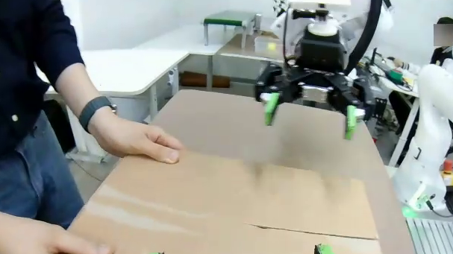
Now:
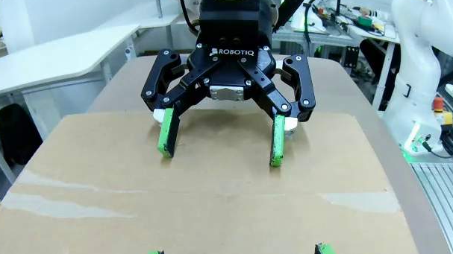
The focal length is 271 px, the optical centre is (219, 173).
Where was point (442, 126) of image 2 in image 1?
[448, 187]
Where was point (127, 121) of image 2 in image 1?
[192, 159]
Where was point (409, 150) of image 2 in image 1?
[413, 206]
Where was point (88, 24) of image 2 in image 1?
[135, 38]
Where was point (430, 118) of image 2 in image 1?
[436, 180]
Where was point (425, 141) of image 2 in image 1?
[429, 200]
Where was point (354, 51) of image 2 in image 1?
[382, 102]
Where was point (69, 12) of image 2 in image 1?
[119, 24]
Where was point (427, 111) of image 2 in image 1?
[434, 174]
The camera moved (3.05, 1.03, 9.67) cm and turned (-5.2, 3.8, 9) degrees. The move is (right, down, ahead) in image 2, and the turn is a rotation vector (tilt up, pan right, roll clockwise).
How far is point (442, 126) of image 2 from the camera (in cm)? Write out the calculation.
Same point in image 1: (448, 187)
Lens distortion: too large to triangulate
Depth ≈ 60.8 cm
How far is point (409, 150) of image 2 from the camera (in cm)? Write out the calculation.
Same point in image 1: (413, 206)
Lens distortion: too large to triangulate
Depth ≈ 57.7 cm
